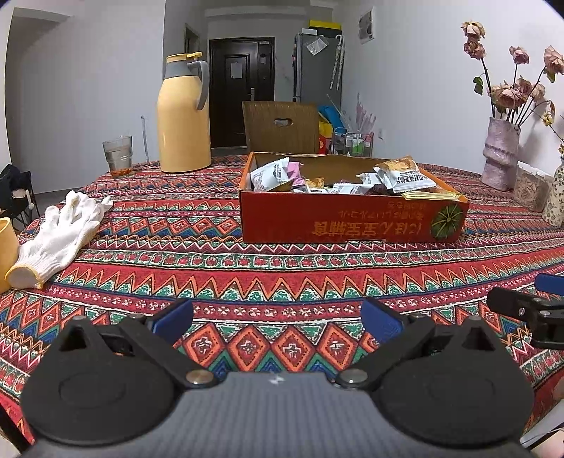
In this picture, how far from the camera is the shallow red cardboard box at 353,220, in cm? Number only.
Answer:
31.5
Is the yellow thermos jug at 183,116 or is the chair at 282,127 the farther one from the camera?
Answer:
chair
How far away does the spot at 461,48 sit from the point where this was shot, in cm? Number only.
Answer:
78.1
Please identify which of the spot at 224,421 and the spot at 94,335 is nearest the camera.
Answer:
spot at 224,421
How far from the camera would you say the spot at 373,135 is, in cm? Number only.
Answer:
203.0
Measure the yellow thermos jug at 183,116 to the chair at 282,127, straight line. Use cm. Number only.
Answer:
74.9
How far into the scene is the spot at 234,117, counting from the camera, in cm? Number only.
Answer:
445.7
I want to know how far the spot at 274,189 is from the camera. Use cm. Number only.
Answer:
32.3
